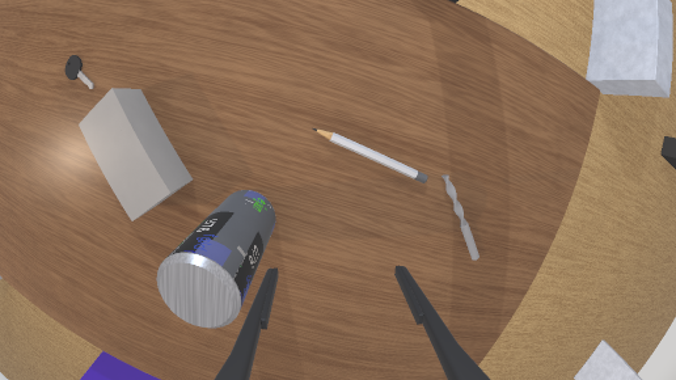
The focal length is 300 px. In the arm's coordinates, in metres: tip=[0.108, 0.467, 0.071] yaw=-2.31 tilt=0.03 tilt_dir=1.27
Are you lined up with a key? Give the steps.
Key: at (76, 71)
Going straight down, the gripper lands at: (332, 198)
Gap right in the picture: about -0.284 m
Gap up in the picture: about 0.138 m
Picture right, in the arm's axes = (cos(yaw), sin(yaw)) = (cos(-2.31), sin(-2.31)) = (-0.674, -0.739)
Picture up, in the arm's axes = (-sin(yaw), cos(yaw)) = (0.739, -0.674)
Move = gap right * picture right + gap up * picture up = -0.284 * (-0.674, -0.739) + 0.138 * (0.739, -0.674) = (0.293, 0.117) m
Goal = tip + move = (0.108, 0.467) + (0.293, 0.117) = (0.401, 0.584) m
Distance to move = sqrt(0.293^2 + 0.117^2) = 0.315 m
Lined up (within 0.02 m)? 0.315 >= 0.02, so no
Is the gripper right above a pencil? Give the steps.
Pencil: at (374, 155)
Going straight down, the gripper lands at: (332, 198)
Gap right in the picture: about 0.035 m
Gap up in the picture: about 0.042 m
Picture right, in the arm's axes = (cos(yaw), sin(yaw)) = (cos(-2.31), sin(-2.31)) = (-0.674, -0.739)
Picture up, in the arm's axes = (-sin(yaw), cos(yaw)) = (0.739, -0.674)
Move = gap right * picture right + gap up * picture up = 0.035 * (-0.674, -0.739) + 0.042 * (0.739, -0.674) = (0.007, -0.054) m
Goal = tip + move = (0.108, 0.467) + (0.007, -0.054) = (0.115, 0.413) m
Distance to move = sqrt(0.007^2 + (-0.054)^2) = 0.054 m
Lined up (within 0.02 m)? 0.054 >= 0.02, so no
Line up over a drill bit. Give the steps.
Drill bit: at (463, 220)
Going straight down, the gripper lands at: (332, 198)
Gap right in the picture: about 0.128 m
Gap up in the picture: about -0.021 m
Picture right, in the arm's axes = (cos(yaw), sin(yaw)) = (cos(-2.31), sin(-2.31)) = (-0.674, -0.739)
Picture up, in the arm's axes = (-sin(yaw), cos(yaw)) = (0.739, -0.674)
Move = gap right * picture right + gap up * picture up = 0.128 * (-0.674, -0.739) + (-0.021) * (0.739, -0.674) = (-0.102, -0.080) m
Goal = tip + move = (0.108, 0.467) + (-0.102, -0.080) = (0.006, 0.387) m
Distance to move = sqrt((-0.102)^2 + (-0.080)^2) = 0.130 m
Lined up to begin with (within 0.02 m)? 0.130 >= 0.02, so no
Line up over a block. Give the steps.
Block: at (132, 151)
Going straight down, the gripper lands at: (332, 198)
Gap right in the picture: about -0.169 m
Gap up in the picture: about 0.052 m
Picture right, in the arm's axes = (cos(yaw), sin(yaw)) = (cos(-2.31), sin(-2.31)) = (-0.674, -0.739)
Picture up, in the arm's axes = (-sin(yaw), cos(yaw)) = (0.739, -0.674)
Move = gap right * picture right + gap up * picture up = -0.169 * (-0.674, -0.739) + 0.052 * (0.739, -0.674) = (0.152, 0.090) m
Goal = tip + move = (0.108, 0.467) + (0.152, 0.090) = (0.260, 0.557) m
Distance to move = sqrt(0.152^2 + 0.090^2) = 0.177 m
Lined up to begin with (within 0.02 m)? 0.177 >= 0.02, so no
